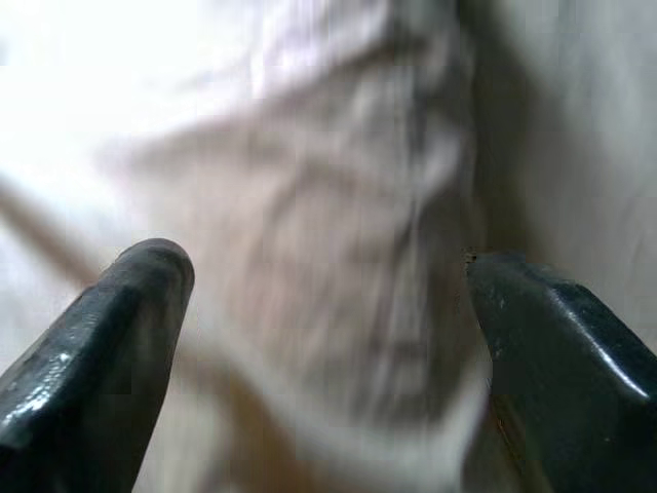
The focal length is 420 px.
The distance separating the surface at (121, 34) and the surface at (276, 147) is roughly 147 mm.
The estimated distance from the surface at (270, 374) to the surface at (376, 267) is 49 mm.
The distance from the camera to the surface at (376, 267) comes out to 139 mm.
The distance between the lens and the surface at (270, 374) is 124 mm.
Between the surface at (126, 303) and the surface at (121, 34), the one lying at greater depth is the surface at (121, 34).
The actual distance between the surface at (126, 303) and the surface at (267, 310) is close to 67 mm.
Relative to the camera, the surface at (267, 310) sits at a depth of 132 mm.
